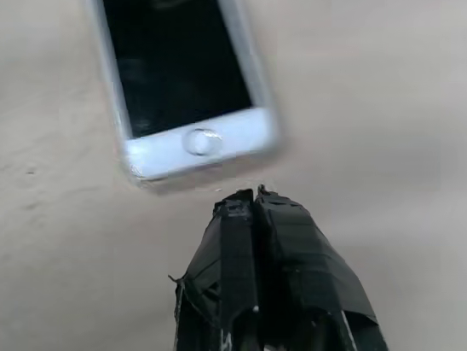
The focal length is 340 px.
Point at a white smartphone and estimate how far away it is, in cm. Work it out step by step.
Position in the image: (193, 102)
Edges: (108, 79), (254, 47)
Apparent size = √((254 − 108)² + (79 − 47)²) = 149 px
Real size ≈ 5.9 cm
Depth = focal length × real size ÷ apparent size = 340 × 5.9 ÷ 149 = 13.5 cm
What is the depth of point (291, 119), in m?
0.134
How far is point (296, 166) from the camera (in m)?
0.132
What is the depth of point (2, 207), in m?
0.127
